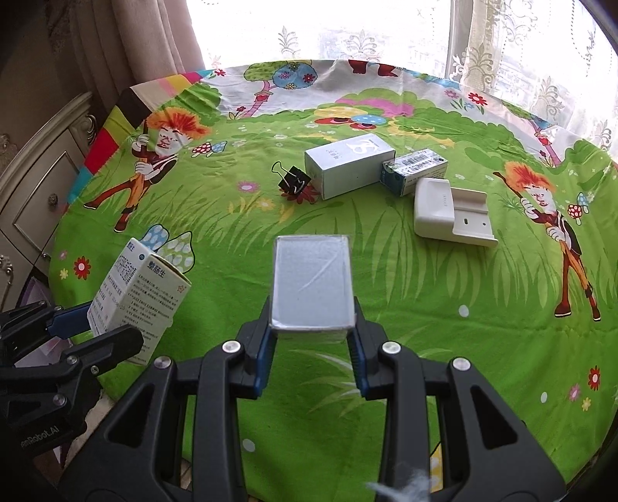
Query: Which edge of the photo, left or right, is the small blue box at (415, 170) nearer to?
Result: Right.
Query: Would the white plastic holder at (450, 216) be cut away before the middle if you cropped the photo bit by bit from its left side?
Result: No.
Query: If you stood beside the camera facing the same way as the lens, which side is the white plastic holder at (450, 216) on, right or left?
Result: Right.
